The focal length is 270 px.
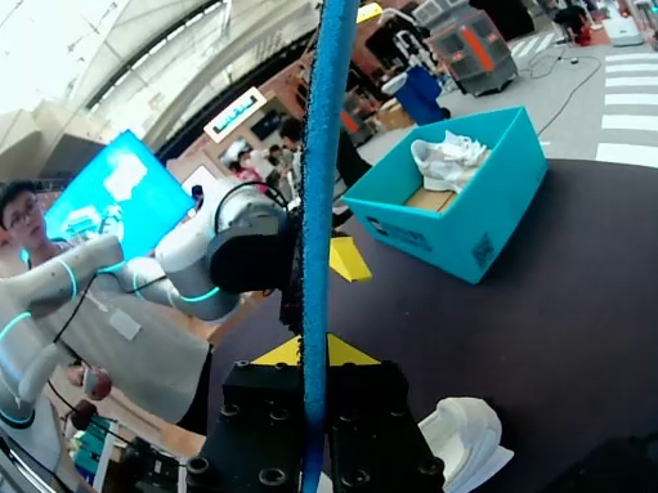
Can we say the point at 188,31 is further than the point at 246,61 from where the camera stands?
No

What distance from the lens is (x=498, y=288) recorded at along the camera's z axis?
338 mm

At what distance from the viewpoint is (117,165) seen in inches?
42.77

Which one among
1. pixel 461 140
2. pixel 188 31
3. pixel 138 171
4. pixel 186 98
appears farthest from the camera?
pixel 186 98

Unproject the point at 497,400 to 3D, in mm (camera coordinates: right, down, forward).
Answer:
(193, 176, 227)

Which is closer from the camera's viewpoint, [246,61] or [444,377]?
[444,377]

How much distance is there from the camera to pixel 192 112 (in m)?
5.513

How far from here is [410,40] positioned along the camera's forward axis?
389.8cm

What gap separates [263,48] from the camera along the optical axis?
17.076 ft

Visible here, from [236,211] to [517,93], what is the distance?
11.741 ft

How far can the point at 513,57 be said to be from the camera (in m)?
2.782

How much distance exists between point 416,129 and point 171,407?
1123 millimetres

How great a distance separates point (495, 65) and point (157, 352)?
14.073 ft

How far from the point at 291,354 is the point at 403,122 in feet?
15.245

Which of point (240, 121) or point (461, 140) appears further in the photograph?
point (240, 121)

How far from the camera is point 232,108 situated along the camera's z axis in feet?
19.404

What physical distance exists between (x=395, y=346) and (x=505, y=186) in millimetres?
305

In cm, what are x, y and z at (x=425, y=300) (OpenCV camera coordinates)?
(16.3, 9.2, 43.1)

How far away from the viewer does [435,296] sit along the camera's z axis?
0.421 m

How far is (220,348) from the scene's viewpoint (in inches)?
32.85

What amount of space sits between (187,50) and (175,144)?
240.8 centimetres

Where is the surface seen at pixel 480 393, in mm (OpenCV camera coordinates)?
(181, 174, 250)

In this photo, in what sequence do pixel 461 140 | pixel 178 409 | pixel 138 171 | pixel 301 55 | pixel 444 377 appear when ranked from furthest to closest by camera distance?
pixel 301 55 → pixel 138 171 → pixel 178 409 → pixel 461 140 → pixel 444 377
